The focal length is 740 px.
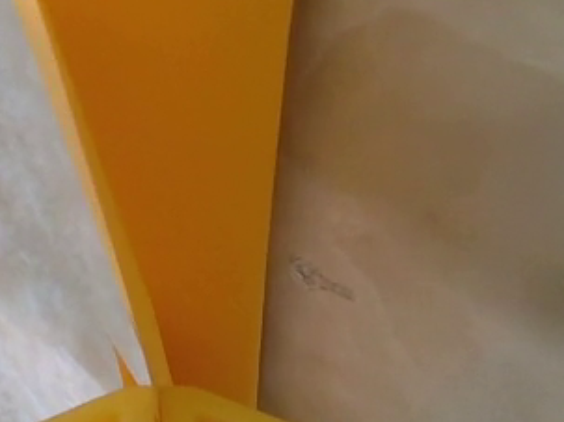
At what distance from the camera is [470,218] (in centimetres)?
10.5

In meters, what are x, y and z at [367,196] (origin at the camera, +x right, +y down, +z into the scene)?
(0.013, -0.002, 0.116)

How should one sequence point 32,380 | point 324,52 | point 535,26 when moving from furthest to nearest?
point 32,380
point 324,52
point 535,26

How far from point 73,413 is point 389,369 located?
2.58 inches

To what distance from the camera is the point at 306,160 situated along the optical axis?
0.122 metres

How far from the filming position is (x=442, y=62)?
0.316 feet

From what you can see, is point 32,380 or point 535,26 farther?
point 32,380

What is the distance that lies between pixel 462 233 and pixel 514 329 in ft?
0.049

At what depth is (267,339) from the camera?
0.155 meters

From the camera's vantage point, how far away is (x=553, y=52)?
0.086 meters

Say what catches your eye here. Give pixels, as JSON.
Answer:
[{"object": "folded paper", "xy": [185, 45]}]

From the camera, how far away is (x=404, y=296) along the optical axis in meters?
0.121

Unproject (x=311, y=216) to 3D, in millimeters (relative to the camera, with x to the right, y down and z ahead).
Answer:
(5, 1, 128)

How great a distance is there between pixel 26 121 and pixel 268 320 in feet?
0.304

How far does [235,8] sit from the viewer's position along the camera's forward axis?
0.330 feet

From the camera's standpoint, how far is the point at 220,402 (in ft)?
0.281

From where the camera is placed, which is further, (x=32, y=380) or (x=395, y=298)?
(x=32, y=380)

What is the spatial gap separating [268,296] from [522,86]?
0.072 m
